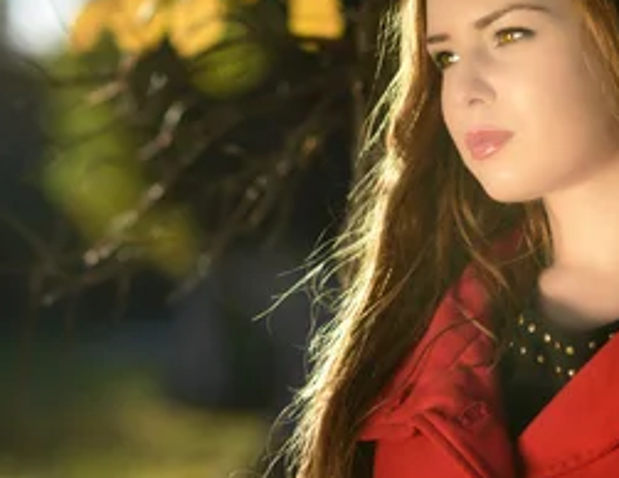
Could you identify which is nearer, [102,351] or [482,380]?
[482,380]

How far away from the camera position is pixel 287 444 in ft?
7.97

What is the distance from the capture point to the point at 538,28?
2.00 m

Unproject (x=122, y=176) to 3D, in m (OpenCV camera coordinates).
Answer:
(-0.80, -0.27, 7.44)

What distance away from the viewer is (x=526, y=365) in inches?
82.9

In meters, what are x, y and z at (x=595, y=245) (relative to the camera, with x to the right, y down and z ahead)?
(0.34, 0.01, 2.07)

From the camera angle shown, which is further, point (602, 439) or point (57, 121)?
point (57, 121)

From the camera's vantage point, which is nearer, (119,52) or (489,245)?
(489,245)

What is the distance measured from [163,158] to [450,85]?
2190mm

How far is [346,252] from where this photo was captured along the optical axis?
2463 millimetres

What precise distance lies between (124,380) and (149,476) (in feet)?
12.4

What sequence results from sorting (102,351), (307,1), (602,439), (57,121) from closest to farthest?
(602,439), (307,1), (57,121), (102,351)

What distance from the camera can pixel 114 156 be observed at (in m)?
3.83

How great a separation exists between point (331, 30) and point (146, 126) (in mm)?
484

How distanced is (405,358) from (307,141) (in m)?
1.35

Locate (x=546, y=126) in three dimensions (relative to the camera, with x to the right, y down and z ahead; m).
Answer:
(0.27, -0.13, 2.00)

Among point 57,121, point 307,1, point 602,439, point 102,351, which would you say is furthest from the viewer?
point 102,351

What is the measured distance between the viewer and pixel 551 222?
2111 millimetres

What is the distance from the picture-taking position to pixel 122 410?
42.7ft

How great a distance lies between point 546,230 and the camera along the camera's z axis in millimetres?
2159

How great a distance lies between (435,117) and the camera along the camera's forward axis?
87.7 inches

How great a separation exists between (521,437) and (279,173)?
1428 millimetres

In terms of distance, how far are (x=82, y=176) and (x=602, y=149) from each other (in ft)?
5.16
